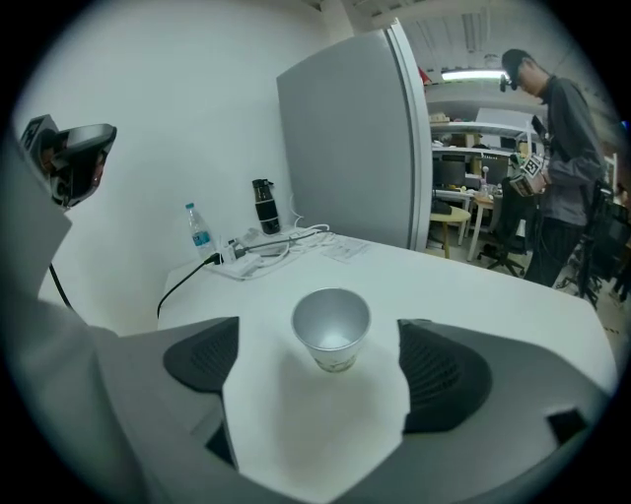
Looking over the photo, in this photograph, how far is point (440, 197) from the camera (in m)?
1.839

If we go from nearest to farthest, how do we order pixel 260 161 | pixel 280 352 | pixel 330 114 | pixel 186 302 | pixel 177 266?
1. pixel 280 352
2. pixel 186 302
3. pixel 330 114
4. pixel 177 266
5. pixel 260 161

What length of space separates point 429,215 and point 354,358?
0.443 metres

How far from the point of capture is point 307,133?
51.0 centimetres

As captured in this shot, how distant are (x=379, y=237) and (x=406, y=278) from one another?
10.56 inches

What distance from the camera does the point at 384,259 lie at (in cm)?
36.8

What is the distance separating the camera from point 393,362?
144 mm

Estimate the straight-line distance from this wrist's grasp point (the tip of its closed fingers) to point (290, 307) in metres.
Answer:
0.170

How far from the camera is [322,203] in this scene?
24.43 inches

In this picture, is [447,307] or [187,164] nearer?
[447,307]

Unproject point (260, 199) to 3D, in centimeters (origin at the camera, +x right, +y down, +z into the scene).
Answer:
(-24.2, -22.6, 63.0)

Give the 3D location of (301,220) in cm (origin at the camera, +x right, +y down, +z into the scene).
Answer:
(-6.8, -14.5, 74.6)

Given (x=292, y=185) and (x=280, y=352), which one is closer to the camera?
(x=280, y=352)

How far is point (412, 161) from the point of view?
1.167ft

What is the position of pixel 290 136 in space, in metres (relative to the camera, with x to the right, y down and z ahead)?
(-0.106, -0.497, 0.558)

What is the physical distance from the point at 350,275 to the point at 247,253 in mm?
318

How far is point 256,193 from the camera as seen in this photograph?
2.053 feet

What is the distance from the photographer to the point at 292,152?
59.3cm

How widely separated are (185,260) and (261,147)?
0.612 metres

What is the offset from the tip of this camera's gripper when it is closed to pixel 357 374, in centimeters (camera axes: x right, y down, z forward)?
(5.7, 9.5, 3.5)

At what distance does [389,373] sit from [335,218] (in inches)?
21.84

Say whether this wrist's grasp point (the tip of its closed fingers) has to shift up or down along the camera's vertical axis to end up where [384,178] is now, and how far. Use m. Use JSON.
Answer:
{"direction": "up", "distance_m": 0.282}

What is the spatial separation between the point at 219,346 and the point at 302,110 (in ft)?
2.409

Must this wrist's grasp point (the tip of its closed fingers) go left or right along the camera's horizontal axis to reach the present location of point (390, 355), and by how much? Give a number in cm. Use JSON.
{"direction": "right", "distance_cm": 10.4}

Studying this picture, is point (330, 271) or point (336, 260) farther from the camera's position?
point (336, 260)

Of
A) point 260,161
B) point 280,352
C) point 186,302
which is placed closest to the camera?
point 280,352

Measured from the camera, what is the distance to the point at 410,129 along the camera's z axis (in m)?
0.314
